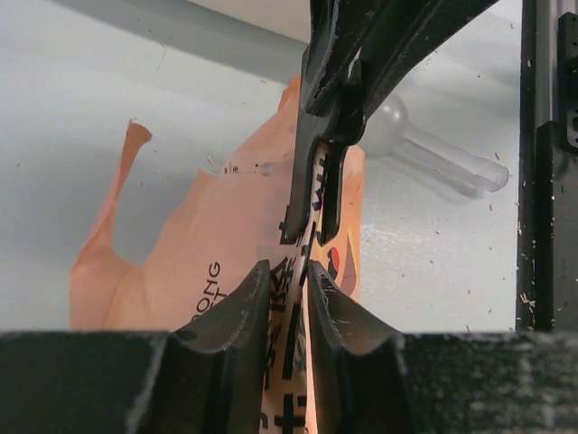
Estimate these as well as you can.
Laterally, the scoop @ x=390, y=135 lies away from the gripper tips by 0.10 m to the right.
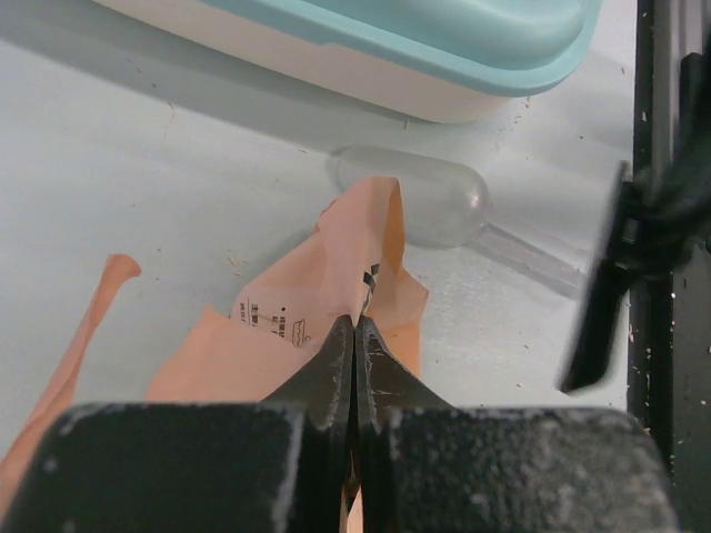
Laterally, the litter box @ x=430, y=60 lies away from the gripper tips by 0.05 m to the right.
